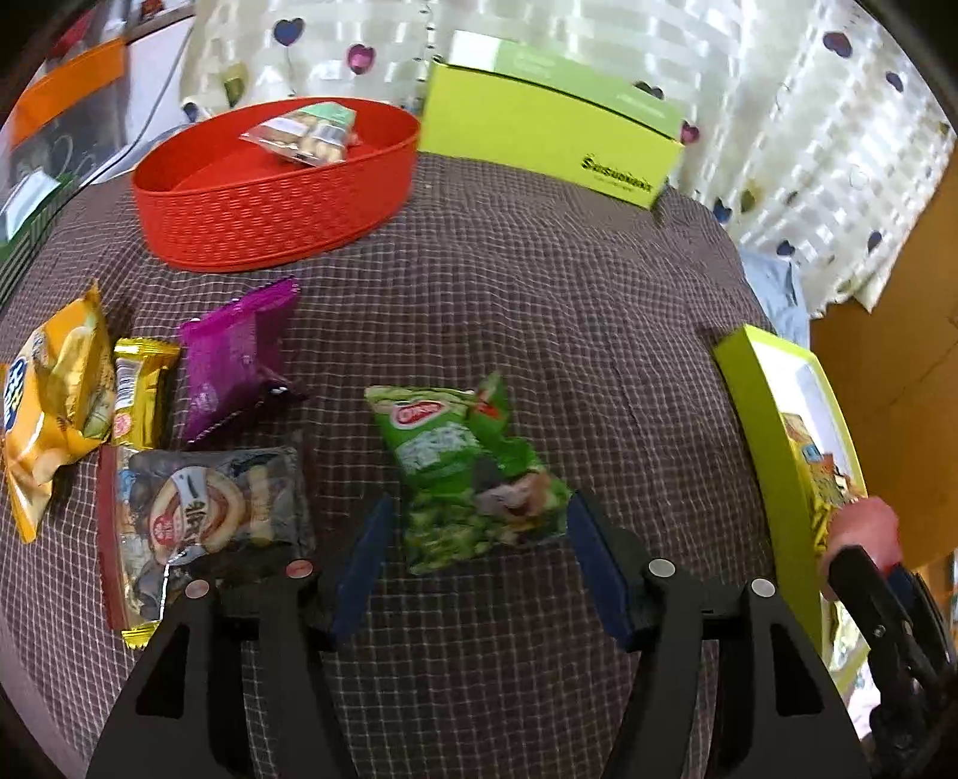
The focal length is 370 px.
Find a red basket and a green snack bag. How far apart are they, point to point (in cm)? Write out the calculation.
Red basket: pixel (221, 204), depth ≈ 12.5 cm
Green snack bag: pixel (480, 485), depth ≈ 11.9 cm
Gap across the image ≈ 17.3 cm
Depth gap = 12.5 - 11.9 = 0.6 cm
Straight-line distance = √(gap across the image² + depth gap²) = √(17.3² + 0.6²) = 17.3 cm
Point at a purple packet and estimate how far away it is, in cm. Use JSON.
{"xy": [234, 361], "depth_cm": 11.3}
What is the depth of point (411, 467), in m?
0.123
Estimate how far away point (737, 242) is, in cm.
52.8
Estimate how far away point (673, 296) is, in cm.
23.9
